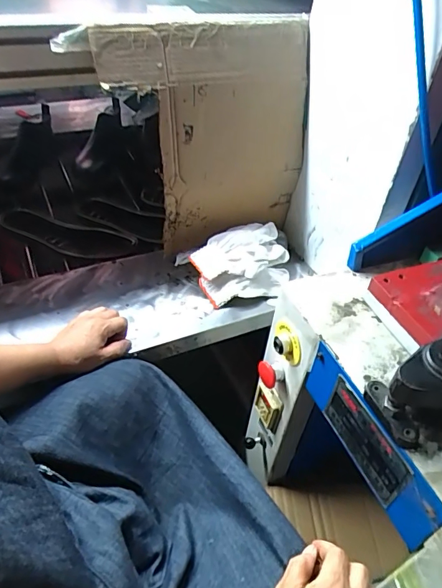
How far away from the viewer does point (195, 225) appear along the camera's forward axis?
30.67 inches

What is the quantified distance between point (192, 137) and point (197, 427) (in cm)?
42.9

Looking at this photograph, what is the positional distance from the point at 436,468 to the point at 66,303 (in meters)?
0.583

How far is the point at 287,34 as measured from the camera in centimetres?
66.4

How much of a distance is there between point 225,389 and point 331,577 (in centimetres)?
98.2

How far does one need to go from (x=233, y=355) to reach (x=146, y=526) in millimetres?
843

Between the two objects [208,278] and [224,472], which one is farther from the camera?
[208,278]

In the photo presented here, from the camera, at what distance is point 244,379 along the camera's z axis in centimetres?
134.5

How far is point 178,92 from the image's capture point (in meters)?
0.626

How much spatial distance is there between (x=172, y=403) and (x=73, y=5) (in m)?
0.709

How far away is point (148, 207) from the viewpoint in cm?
98.3

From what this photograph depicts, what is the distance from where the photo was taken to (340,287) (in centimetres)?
55.5

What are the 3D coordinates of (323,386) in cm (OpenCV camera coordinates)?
(12.1, 11.0, 51.6)

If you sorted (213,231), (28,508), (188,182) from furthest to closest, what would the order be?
(213,231) → (188,182) → (28,508)

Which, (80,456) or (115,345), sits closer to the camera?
(80,456)

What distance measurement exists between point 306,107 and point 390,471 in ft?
1.932

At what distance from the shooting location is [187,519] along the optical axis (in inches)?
21.84

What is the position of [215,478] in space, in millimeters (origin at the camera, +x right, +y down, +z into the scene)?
(-7, 229, 540)

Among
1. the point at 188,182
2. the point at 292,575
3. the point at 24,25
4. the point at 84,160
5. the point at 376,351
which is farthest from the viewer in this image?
the point at 84,160

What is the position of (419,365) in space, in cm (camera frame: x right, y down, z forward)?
(17.9, 6.5, 39.1)

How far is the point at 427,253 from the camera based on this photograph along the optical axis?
57.5 centimetres

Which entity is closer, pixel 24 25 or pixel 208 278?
pixel 24 25

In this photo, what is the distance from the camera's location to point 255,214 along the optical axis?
32.62 inches
